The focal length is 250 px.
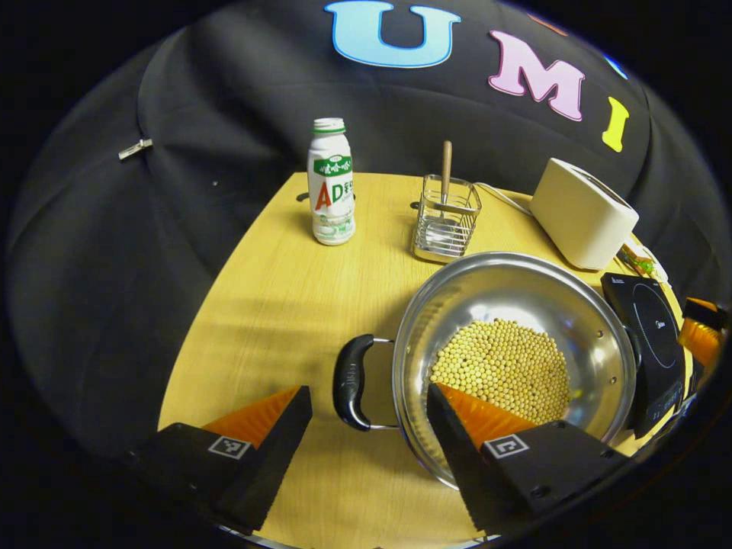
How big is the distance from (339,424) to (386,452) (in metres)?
0.053

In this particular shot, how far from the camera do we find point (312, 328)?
0.840 feet

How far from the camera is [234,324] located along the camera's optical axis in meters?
0.251

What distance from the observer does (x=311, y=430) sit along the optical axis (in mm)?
173

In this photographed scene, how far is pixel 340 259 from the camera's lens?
0.337 metres

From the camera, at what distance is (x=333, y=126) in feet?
0.766

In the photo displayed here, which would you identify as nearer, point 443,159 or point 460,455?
point 460,455

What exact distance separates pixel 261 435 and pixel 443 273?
20.3 centimetres

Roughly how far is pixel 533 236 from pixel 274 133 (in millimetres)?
659

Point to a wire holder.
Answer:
(445,220)

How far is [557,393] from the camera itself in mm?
185

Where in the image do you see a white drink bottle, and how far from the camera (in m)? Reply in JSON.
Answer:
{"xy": [330, 183], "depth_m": 0.275}

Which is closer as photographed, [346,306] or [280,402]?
[280,402]

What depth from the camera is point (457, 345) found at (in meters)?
0.242

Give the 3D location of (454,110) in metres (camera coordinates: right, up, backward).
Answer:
(0.231, 0.488, -0.471)

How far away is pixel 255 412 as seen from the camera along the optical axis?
0.099 m

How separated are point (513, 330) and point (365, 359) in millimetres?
186

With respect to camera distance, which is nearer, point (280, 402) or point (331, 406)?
point (280, 402)

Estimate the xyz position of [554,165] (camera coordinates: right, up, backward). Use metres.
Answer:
(0.391, 0.262, -0.343)

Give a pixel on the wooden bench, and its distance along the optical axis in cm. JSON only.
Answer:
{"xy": [277, 305], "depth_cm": 27.5}

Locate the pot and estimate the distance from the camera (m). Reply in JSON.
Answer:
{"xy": [518, 358], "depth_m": 0.228}
